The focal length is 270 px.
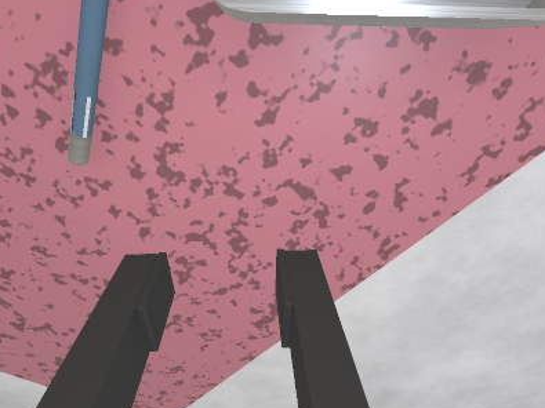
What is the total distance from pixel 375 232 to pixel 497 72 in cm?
8.4

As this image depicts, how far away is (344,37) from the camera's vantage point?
0.10 m

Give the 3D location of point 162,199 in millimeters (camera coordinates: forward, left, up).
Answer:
(131, 56, 3)

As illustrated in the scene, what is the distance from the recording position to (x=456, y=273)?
17.2cm

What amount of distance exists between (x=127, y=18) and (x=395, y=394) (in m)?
0.32

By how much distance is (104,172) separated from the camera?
0.12m

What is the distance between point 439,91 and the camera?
115 mm

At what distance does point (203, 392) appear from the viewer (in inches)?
8.94

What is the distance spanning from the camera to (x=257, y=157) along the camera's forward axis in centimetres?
12.3

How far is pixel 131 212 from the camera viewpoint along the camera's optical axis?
134 mm

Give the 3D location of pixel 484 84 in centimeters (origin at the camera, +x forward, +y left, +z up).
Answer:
(11.5, -8.5, 4.9)

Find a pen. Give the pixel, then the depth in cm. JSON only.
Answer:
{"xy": [91, 39], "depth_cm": 8.8}

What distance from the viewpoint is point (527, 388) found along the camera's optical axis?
24.9 cm
